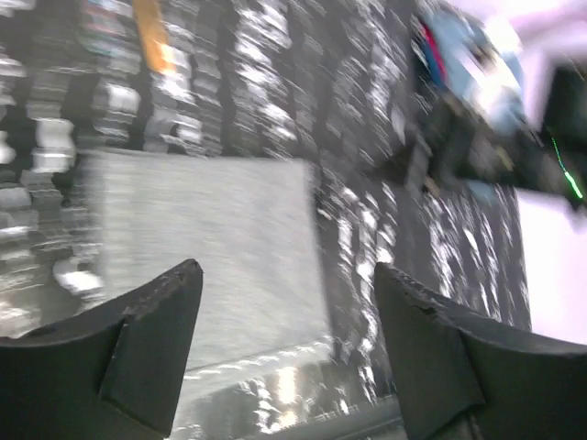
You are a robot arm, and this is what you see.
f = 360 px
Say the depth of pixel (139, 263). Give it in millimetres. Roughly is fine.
353

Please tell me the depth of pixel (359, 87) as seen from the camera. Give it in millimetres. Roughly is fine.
540

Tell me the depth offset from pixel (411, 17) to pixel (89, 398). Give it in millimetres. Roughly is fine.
-560

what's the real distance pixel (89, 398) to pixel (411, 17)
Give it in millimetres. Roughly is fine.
730

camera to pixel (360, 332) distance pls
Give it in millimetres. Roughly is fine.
484

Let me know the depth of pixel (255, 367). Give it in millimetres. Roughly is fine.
401

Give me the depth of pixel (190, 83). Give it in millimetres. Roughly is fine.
403

